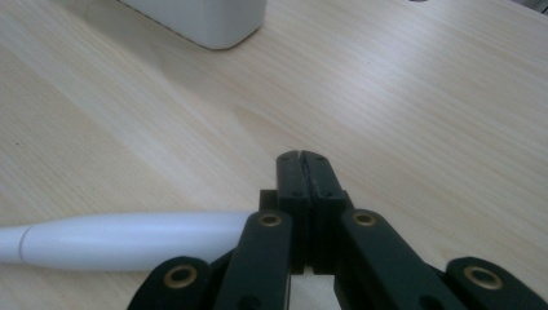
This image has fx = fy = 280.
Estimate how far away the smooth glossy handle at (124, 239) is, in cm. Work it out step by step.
True span ≈ 2.1 cm
Opposite edges: (124, 215), (126, 270)
Apparent span = √((126 − 124)² + (270 − 215)²) = 55 px
Depth = focal length × true span ÷ apparent span = 280 × 2.1 ÷ 55 = 10.7 cm
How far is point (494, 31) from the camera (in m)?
0.283
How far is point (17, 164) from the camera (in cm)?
14.7
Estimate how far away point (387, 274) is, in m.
0.053
